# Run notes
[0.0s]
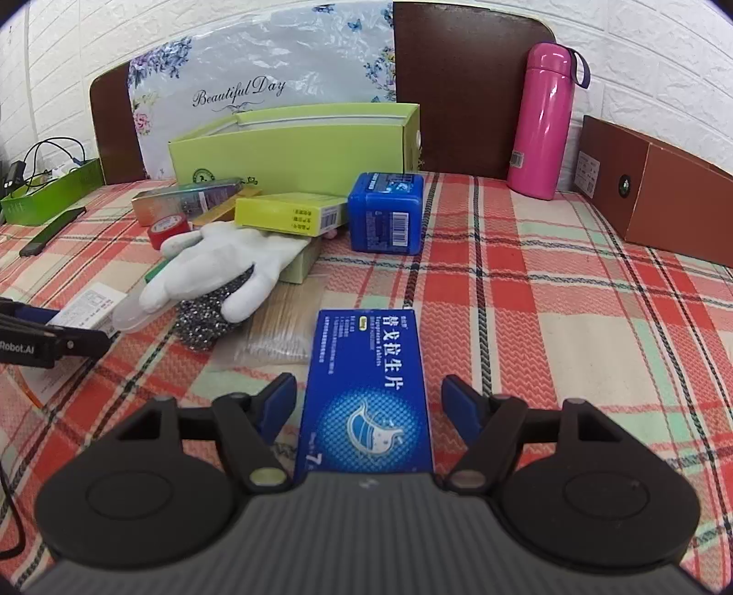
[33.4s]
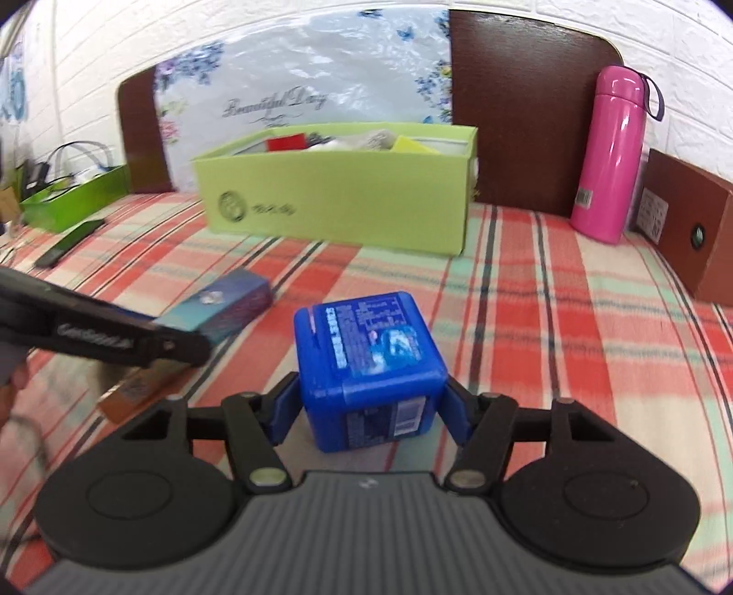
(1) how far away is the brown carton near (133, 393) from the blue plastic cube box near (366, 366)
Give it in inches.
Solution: 6 in
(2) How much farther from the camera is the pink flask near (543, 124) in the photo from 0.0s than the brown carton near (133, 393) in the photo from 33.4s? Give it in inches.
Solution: 6 in
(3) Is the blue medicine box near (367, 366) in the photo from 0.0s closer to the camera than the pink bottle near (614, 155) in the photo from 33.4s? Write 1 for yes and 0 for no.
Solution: 1
